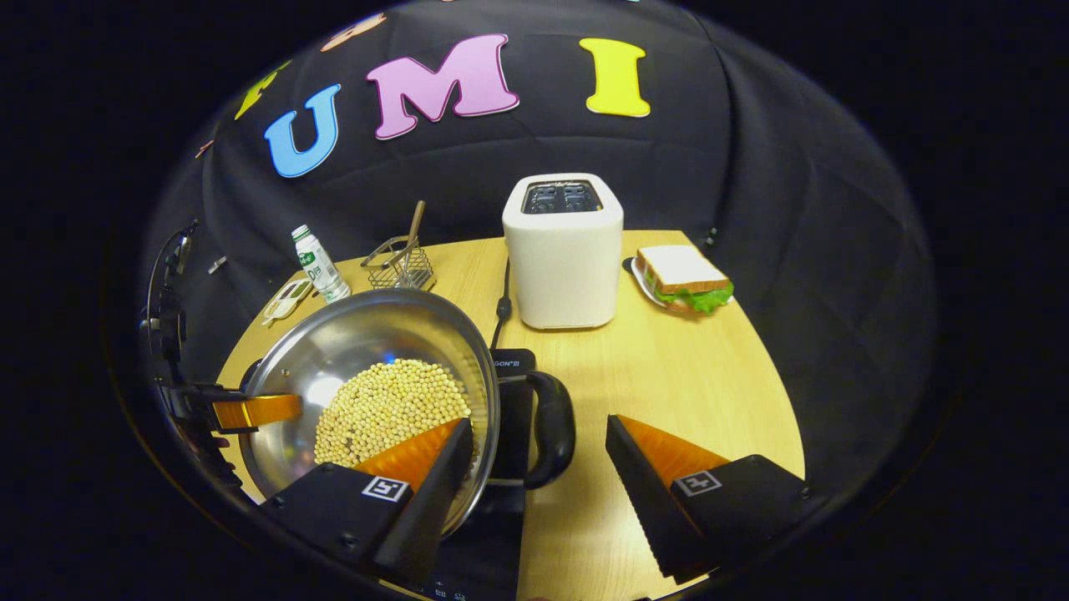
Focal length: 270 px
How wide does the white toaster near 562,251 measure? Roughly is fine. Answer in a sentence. Width-wise, the white toaster near 562,251 comes in at 12 cm.
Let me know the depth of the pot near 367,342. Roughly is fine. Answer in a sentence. The pot near 367,342 is at a depth of 26 cm.
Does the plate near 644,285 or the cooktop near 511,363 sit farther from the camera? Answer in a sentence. As for the plate near 644,285 and the cooktop near 511,363, the farther away is the plate.
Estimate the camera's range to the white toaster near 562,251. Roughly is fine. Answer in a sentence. Measured from the camera, the white toaster near 562,251 is 26 cm away.
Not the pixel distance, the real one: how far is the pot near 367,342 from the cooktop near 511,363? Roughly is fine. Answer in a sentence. The pot near 367,342 and the cooktop near 511,363 sit about 17 cm from each other.
